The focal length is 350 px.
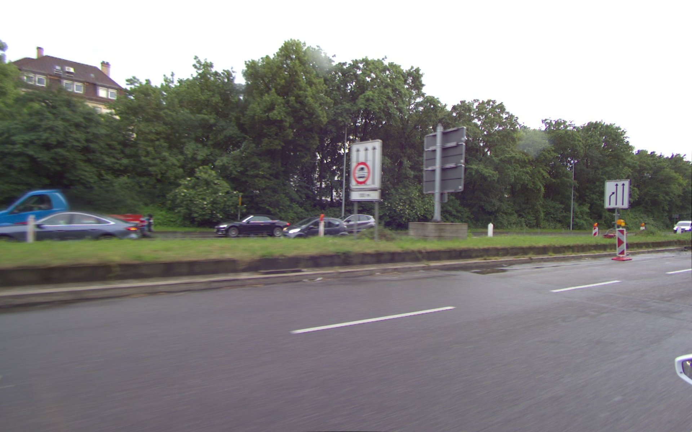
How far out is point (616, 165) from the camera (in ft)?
197

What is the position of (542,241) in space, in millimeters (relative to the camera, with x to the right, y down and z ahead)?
(8143, 940, 14907)

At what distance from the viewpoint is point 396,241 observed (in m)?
11.3

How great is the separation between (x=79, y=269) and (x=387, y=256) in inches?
291

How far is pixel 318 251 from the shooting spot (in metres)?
9.59

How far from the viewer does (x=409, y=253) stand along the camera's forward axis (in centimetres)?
1102

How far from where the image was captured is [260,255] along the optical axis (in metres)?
8.78

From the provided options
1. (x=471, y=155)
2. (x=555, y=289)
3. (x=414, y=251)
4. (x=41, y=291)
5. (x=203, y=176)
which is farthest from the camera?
(x=471, y=155)

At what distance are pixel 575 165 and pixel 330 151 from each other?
35.3 m

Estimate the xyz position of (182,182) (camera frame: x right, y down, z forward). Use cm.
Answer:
(-1258, -262, 2682)

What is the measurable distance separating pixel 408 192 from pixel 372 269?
2636cm

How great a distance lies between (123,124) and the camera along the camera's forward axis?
28.5 m

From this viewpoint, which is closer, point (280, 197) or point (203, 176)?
point (203, 176)

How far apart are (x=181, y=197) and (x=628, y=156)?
72680mm

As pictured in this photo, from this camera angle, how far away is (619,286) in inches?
317

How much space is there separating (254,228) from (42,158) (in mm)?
13944

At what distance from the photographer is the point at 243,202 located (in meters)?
30.0

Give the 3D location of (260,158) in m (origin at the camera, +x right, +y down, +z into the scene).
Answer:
(-7.37, -4.81, 29.79)

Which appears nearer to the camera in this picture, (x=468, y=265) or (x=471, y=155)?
(x=468, y=265)

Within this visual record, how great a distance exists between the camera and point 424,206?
121ft

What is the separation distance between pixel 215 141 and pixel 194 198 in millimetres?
7713

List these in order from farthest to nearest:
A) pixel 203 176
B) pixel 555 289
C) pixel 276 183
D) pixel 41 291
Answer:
pixel 276 183 > pixel 203 176 > pixel 555 289 > pixel 41 291

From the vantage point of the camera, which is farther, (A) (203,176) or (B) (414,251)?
(A) (203,176)
